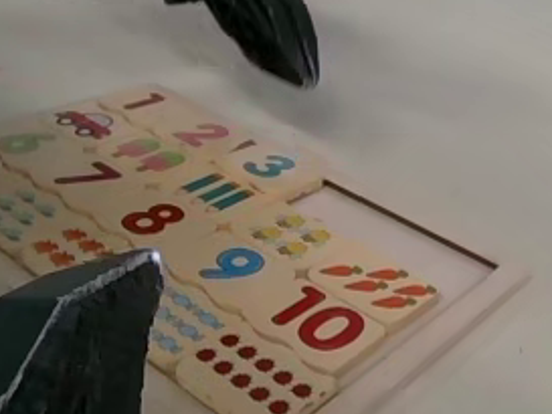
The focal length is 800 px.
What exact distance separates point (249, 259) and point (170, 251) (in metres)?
0.025

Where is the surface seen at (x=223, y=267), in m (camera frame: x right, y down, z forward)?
(-0.017, 0.019, 0.250)

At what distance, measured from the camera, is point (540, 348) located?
0.762 ft

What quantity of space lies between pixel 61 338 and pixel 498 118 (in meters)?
0.338

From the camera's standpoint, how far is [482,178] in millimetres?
326

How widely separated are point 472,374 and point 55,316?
16.9 cm

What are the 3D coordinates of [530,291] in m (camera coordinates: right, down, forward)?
(0.086, 0.029, 0.257)

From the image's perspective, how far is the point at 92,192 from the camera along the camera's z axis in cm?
28.3

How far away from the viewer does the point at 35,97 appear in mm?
364

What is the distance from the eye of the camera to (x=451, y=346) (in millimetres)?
229

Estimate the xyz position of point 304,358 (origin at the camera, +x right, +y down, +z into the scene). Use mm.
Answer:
(8, 42, 216)

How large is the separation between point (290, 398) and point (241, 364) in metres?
0.018

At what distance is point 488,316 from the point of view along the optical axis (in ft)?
0.798

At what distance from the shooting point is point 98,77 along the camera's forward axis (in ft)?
1.270

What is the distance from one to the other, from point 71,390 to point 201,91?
31.5 cm

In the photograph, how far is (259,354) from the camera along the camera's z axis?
0.216 meters

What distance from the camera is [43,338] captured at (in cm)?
7.1

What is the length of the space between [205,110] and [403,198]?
105 millimetres
